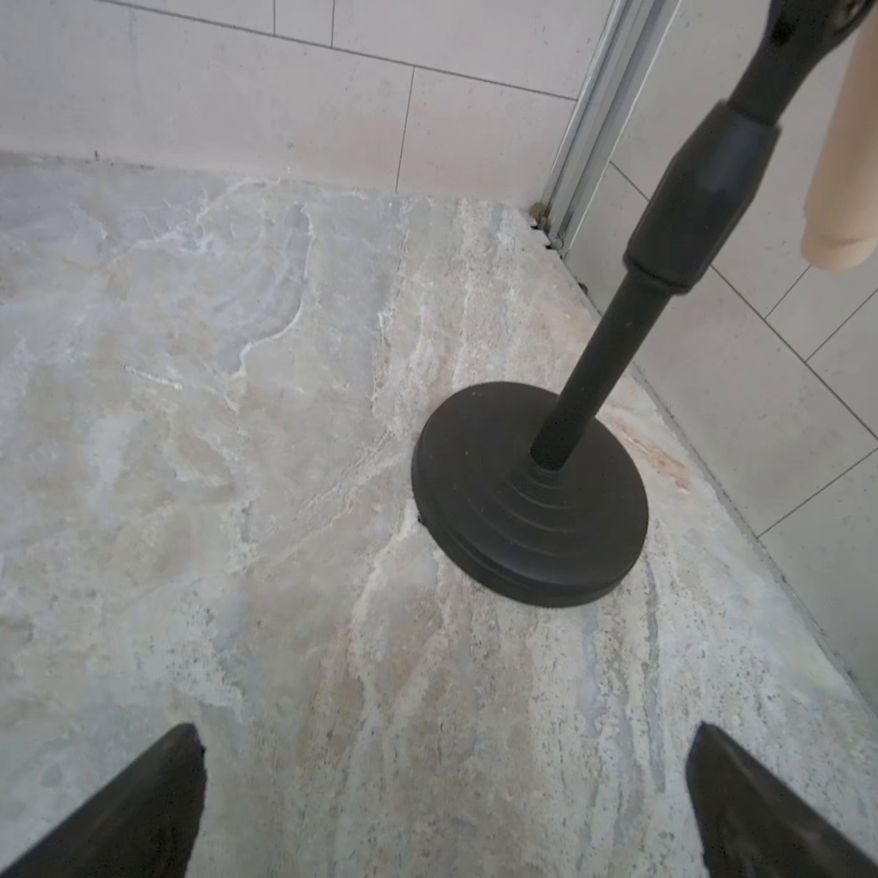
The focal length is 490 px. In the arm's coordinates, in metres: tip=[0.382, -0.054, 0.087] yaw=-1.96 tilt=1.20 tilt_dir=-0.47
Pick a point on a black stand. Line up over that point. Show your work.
Black stand: pixel (532, 494)
Going straight down, the gripper lands at: (381, 820)
Offset right in the image ≈ 0.056 m
Offset up in the image ≈ 0.118 m
Image right, in the arm's axes = (cos(yaw), sin(yaw)) = (cos(-1.96), sin(-1.96)) = (-0.379, -0.925)
Image up, in the arm's axes = (-sin(yaw), cos(yaw)) = (0.925, -0.379)
Move = offset right * image right + offset up * image up = 0.056 * (-0.379, -0.925) + 0.118 * (0.925, -0.379) = (0.088, -0.097) m
Goal = tip + move = (0.382, -0.054) + (0.088, -0.097) = (0.470, -0.151) m
Distance to move = sqrt(0.088^2 + (-0.097)^2) = 0.131 m
Already lined up (within 0.02 m)? 0.131 >= 0.02, so no
